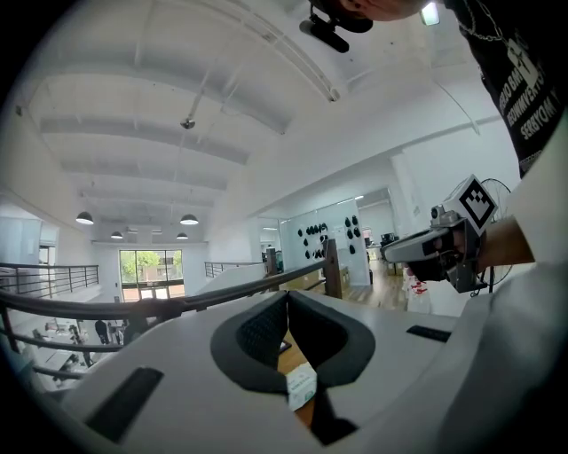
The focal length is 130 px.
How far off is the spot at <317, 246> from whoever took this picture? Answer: 402.0 centimetres
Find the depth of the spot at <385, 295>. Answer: 209.2 centimetres
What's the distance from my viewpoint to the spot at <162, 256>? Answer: 438.2 centimetres
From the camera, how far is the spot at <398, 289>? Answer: 214.5 centimetres
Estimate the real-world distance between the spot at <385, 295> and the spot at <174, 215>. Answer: 700.0 centimetres
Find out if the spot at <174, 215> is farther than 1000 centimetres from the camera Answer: no
